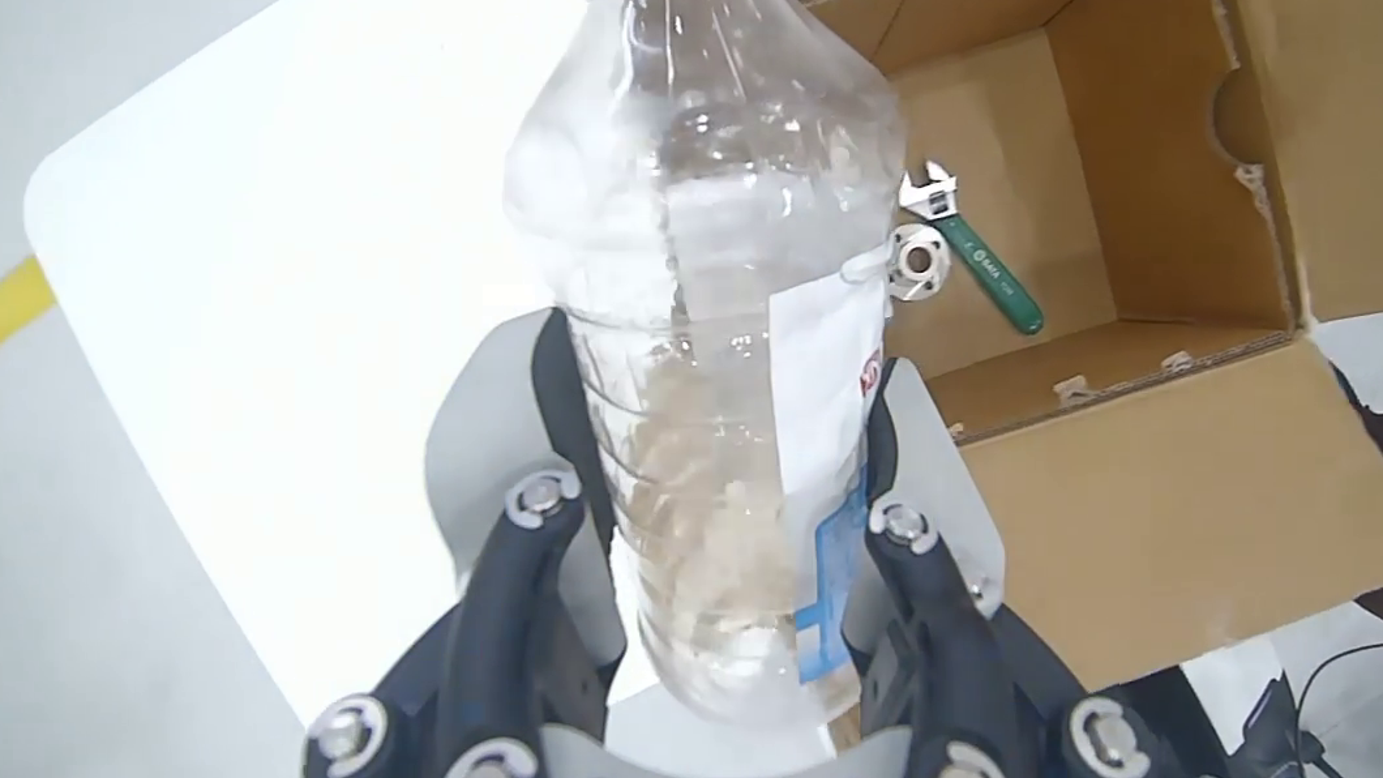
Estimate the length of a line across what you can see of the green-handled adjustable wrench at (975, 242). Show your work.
Actual size ≈ 12.9 cm
Edges: (920, 182), (1043, 316)
Apparent size = √((1043 − 920)² + (316 − 182)²) = 182 px
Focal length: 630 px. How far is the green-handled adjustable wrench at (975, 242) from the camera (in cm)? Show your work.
Depth = focal length × actual size ÷ apparent size = 630 × 12.9 ÷ 182 = 44.7 cm
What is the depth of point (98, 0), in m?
1.005
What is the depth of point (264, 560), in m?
0.482
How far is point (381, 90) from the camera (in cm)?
45.2
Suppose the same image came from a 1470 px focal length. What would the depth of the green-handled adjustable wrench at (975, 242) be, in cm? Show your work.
Depth = focal length × actual size ÷ apparent size = 1470 × 12.9 ÷ 182 = 104.2 cm
